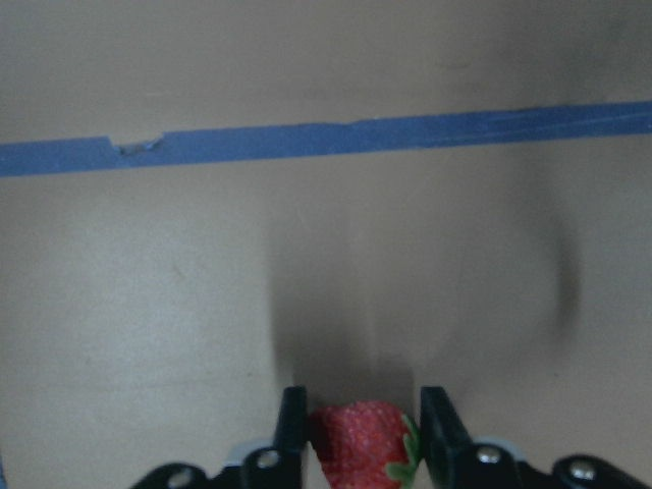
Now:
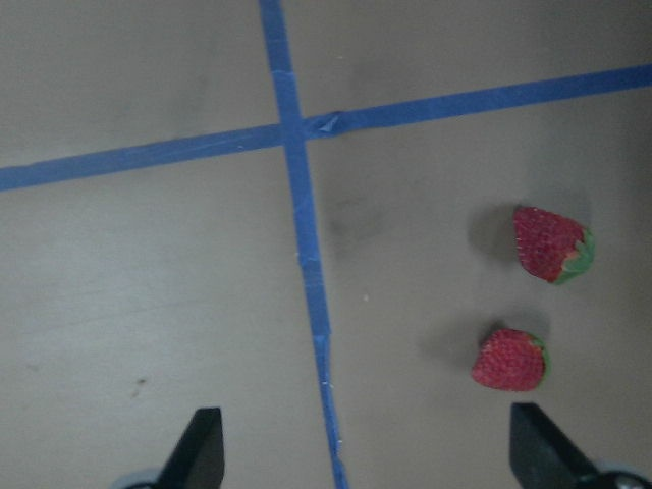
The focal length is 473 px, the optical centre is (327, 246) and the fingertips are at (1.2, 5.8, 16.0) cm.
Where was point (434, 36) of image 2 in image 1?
out of view
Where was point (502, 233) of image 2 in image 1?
out of view
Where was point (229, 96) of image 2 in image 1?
[648, 52]
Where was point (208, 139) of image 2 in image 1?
[607, 110]
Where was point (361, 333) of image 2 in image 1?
out of view
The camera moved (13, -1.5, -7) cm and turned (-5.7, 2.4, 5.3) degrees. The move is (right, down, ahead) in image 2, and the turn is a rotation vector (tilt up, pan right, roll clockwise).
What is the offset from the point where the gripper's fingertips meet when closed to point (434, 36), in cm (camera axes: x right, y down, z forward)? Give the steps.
Match in image 1: out of view, so can't triangulate
Depth by eye ≈ 21.2 cm
Right of the camera = (x - centre x) * depth / focal length = (434 - 327) * 21.2 / 473 = 4.8 cm
Down from the camera = (y - centre y) * depth / focal length = (36 - 246) * 21.2 / 473 = -9.4 cm
From the fingertips = (right, down, depth) - fingertips = (4.8, -9.4, 21.2) - (1.2, 5.8, 16.0) = (3.6, -15.2, 5.2) cm
Between the fingers? no
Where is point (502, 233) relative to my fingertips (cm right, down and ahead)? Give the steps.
Match in image 1: out of view, so can't triangulate
Depth by eye ≈ 23.6 cm
Right of the camera = (x - centre x) * depth / focal length = (502 - 327) * 23.6 / 473 = 8.7 cm
Down from the camera = (y - centre y) * depth / focal length = (233 - 246) * 23.6 / 473 = -0.6 cm
From the fingertips = (right, down, depth) - fingertips = (8.7, -0.6, 23.6) - (1.2, 5.8, 16.0) = (7.5, -6.4, 7.6) cm
Between the fingers? no
